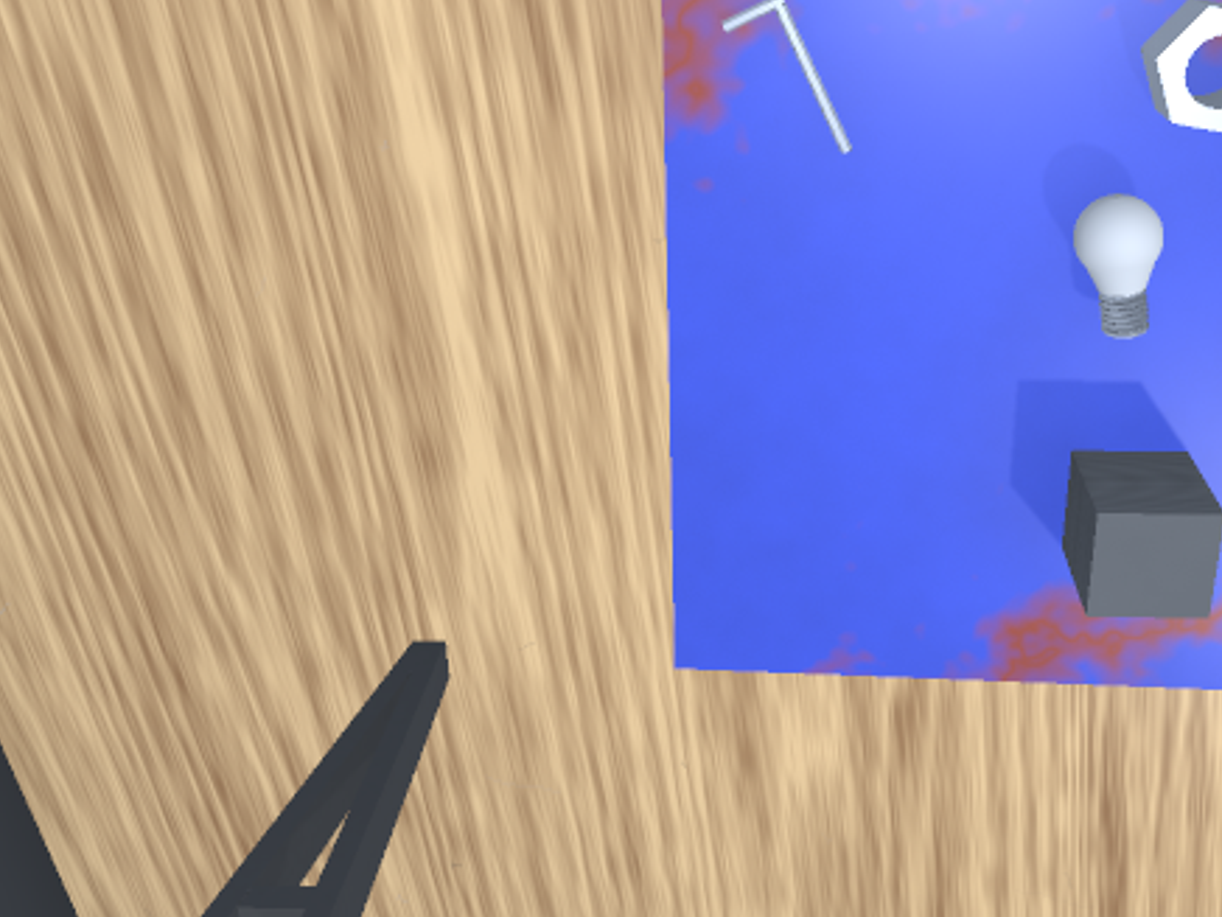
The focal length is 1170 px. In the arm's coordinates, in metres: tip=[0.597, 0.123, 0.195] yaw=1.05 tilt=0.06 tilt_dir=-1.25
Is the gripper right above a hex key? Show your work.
Hex key: at (800, 54)
Going straight down, the gripper lands at: (823, 78)
Error right in the picture: about -0.007 m
Error up in the picture: about 0.008 m
Picture right, in the arm's axes = (cos(yaw), sin(yaw)) = (cos(1.05), sin(1.05)) = (0.498, 0.867)
Picture up, in the arm's axes = (-sin(yaw), cos(yaw)) = (-0.867, 0.498)
Move = error right * picture right + error up * picture up = -0.007 * (0.498, 0.867) + 0.008 * (-0.867, 0.498) = (-0.010, -0.002) m
New position = tip + move = (0.597, 0.123) + (-0.010, -0.002) = (0.587, 0.121) m
Distance to move = sqrt((-0.010)^2 + (-0.002)^2) = 0.010 m
Lined up (within 0.02 m)? 0.010 < 0.02, so yes
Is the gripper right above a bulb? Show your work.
Bulb: at (1119, 259)
Going straight down, the gripper lands at: (823, 78)
Error right in the picture: about 0.085 m
Error up in the picture: about -0.046 m
Picture right, in the arm's axes = (cos(yaw), sin(yaw)) = (cos(1.05), sin(1.05)) = (0.498, 0.867)
Picture up, in the arm's axes = (-sin(yaw), cos(yaw)) = (-0.867, 0.498)
Move = error right * picture right + error up * picture up = 0.085 * (0.498, 0.867) + (-0.046) * (-0.867, 0.498) = (0.082, 0.051) m
New position = tip + move = (0.597, 0.123) + (0.082, 0.051) = (0.679, 0.174) m
Distance to move = sqrt(0.082^2 + 0.051^2) = 0.097 m
Lined up (within 0.02 m)? 0.097 >= 0.02, so no
